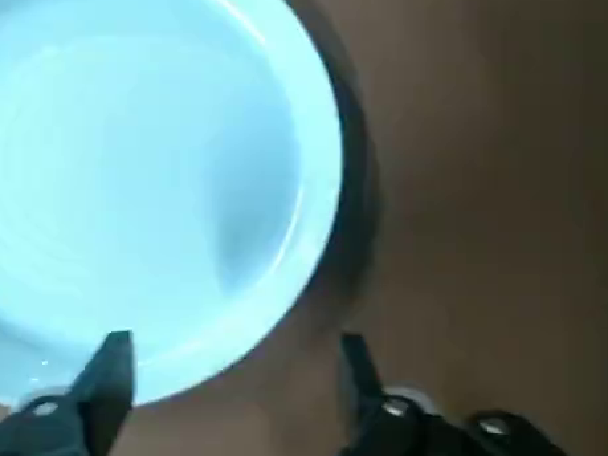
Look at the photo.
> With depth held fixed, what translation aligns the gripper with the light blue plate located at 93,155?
2.3 inches to the left; 2.2 inches up.
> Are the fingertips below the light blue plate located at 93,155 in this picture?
Yes.
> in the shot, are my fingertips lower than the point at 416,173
Yes.
